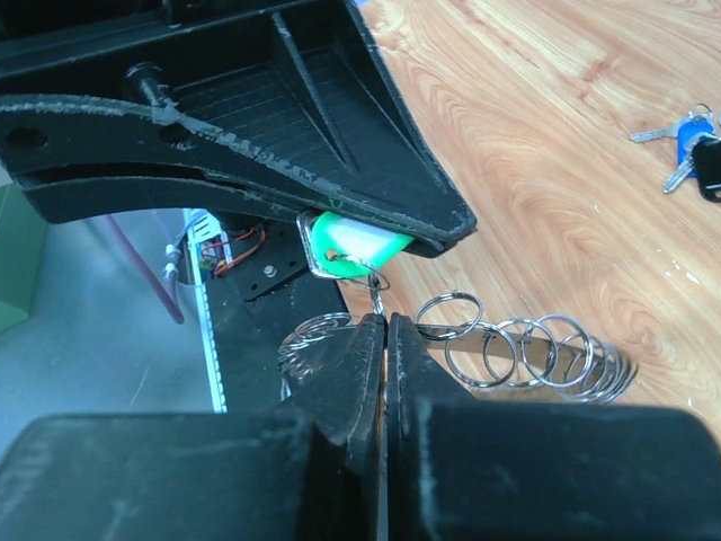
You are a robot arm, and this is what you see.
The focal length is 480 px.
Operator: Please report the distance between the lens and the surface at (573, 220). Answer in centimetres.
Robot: 34.2 cm
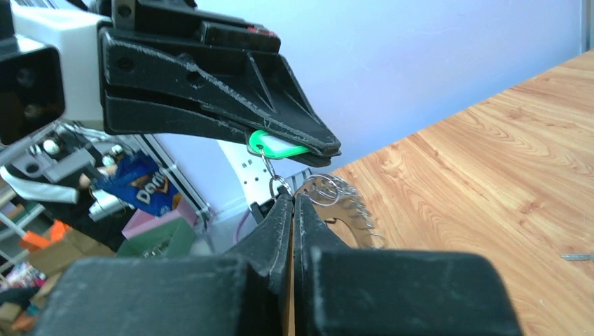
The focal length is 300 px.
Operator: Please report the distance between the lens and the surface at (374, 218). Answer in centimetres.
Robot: 53.9 cm
